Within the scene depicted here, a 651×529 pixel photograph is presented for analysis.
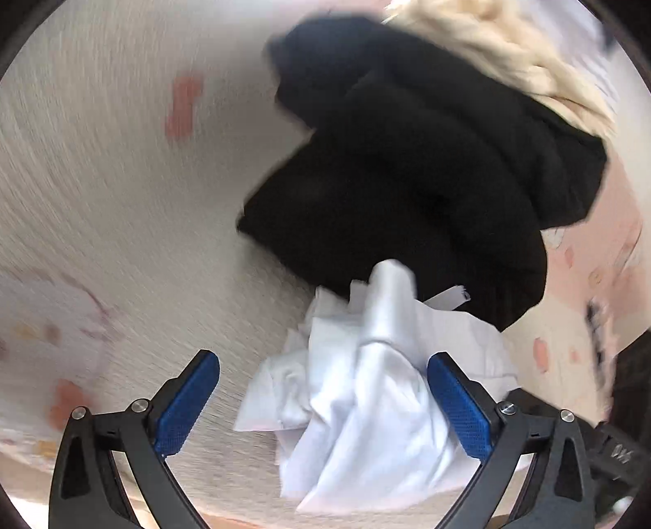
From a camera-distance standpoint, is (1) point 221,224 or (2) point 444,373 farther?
(1) point 221,224

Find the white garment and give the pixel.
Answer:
(366, 392)

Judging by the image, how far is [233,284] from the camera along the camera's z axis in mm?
160

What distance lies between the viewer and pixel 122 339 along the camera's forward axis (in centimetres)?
11.2

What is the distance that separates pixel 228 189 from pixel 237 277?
0.089 metres

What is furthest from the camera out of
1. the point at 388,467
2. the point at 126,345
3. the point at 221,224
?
the point at 221,224

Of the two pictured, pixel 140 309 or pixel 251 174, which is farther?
pixel 251 174

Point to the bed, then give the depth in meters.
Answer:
(119, 243), 0.143 meters

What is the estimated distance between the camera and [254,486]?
0.313 ft

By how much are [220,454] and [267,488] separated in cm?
3.3

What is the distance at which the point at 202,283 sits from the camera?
0.501 feet

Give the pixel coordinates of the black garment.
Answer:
(408, 171)

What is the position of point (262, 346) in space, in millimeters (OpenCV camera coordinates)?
(-38, 50, 145)

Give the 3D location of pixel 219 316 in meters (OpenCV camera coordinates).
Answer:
(-0.066, 0.032, 0.145)

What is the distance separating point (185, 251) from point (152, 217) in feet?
0.155

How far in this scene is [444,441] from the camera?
74 mm

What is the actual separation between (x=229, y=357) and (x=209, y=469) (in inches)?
2.77

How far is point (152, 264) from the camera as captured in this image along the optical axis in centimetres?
14.6

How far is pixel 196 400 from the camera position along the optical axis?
0.076 meters

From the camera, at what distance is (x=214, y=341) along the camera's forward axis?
136mm
